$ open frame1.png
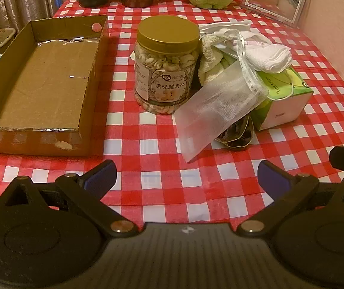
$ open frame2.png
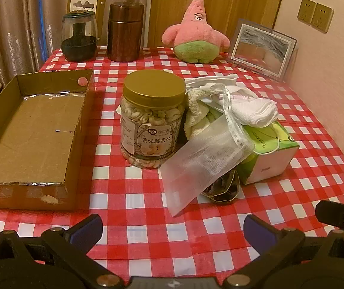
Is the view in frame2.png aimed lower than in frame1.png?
no

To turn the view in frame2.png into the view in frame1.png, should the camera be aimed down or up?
down

